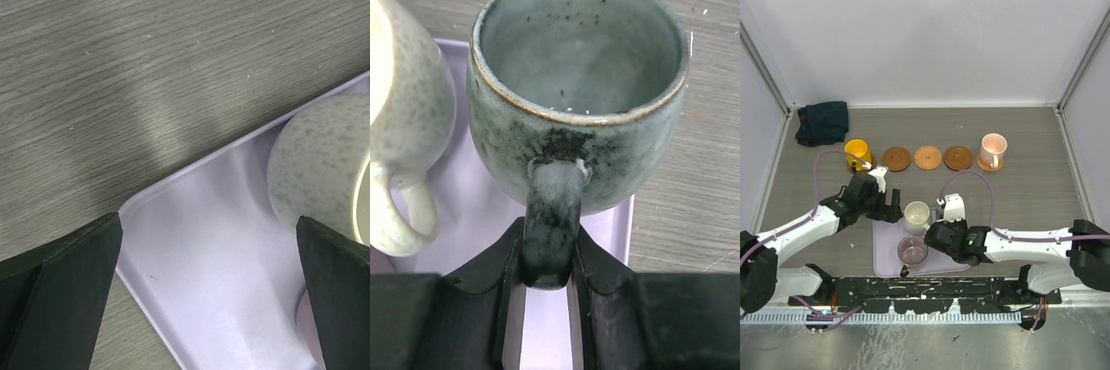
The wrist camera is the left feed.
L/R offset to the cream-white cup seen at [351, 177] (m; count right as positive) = +0.06
